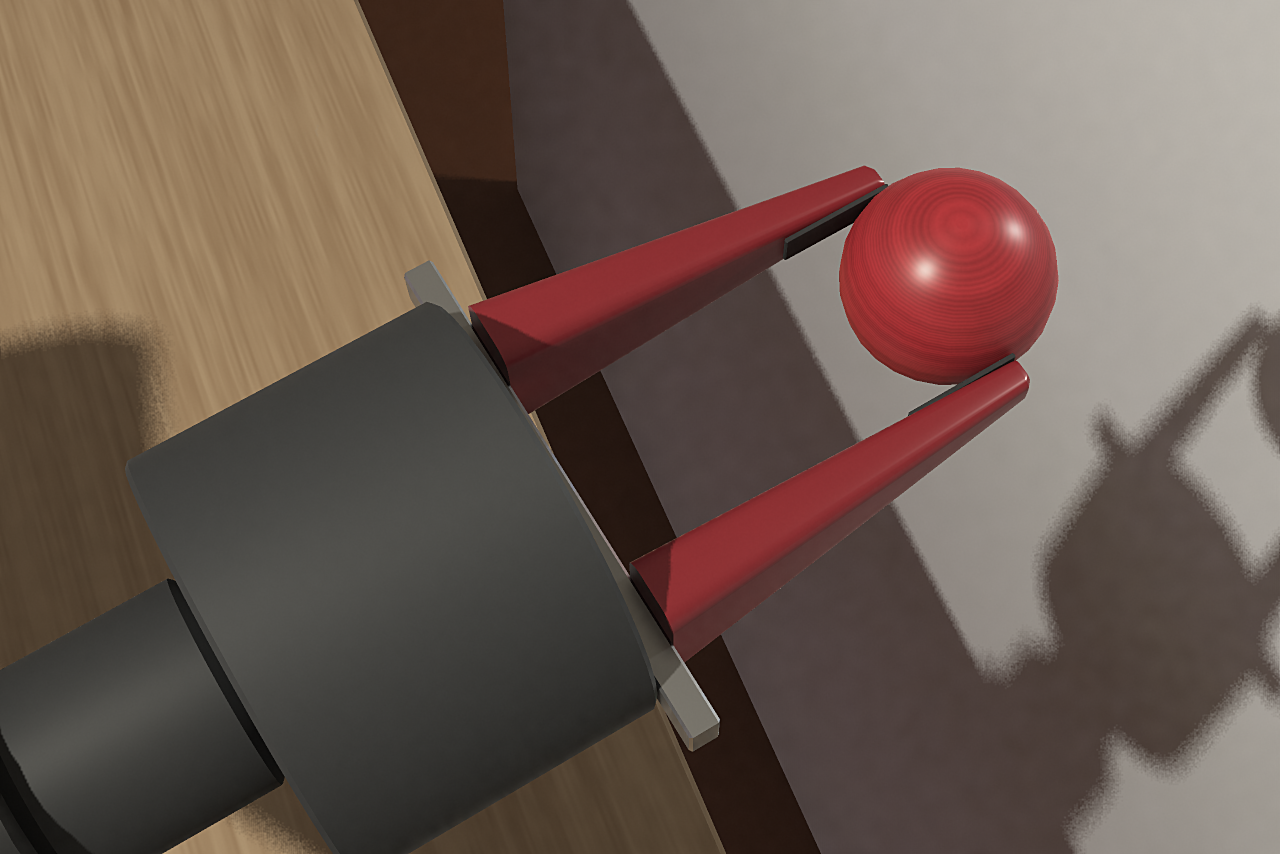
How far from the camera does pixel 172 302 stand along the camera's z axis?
711 mm

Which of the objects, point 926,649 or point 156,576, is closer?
point 156,576

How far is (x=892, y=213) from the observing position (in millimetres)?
345

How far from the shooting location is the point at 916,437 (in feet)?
1.108

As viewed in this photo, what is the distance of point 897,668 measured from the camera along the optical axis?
1125mm

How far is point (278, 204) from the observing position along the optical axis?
0.734 m

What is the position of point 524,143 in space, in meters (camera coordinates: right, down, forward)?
(-0.101, -0.247, 1.694)

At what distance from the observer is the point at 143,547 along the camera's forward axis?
2.165 feet

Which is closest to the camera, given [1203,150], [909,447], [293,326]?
[909,447]

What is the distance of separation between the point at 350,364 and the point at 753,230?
81 millimetres

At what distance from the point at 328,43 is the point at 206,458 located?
0.495 m

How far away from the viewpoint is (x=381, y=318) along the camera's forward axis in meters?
0.708

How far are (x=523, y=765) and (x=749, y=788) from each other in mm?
1212

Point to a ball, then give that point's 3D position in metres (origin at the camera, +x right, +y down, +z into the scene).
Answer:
(948,275), at (0.054, -0.026, 0.338)

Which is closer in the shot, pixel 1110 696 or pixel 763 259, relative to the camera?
pixel 763 259

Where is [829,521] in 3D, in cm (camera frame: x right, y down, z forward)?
(3.2, 1.6, 33.0)

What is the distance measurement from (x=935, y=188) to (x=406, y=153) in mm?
431

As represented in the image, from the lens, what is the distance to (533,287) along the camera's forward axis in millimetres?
344
